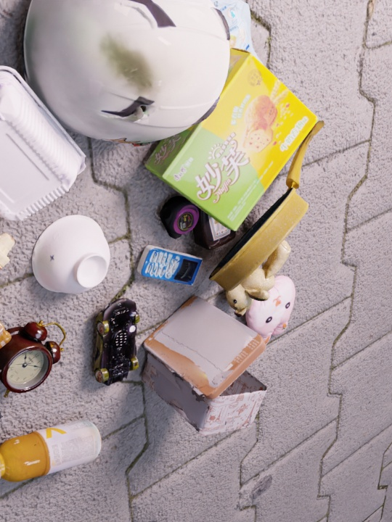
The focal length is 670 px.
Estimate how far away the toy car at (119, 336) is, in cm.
104.1
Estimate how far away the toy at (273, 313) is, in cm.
126.9
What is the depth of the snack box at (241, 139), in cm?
95.6
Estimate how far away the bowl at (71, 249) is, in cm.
92.3
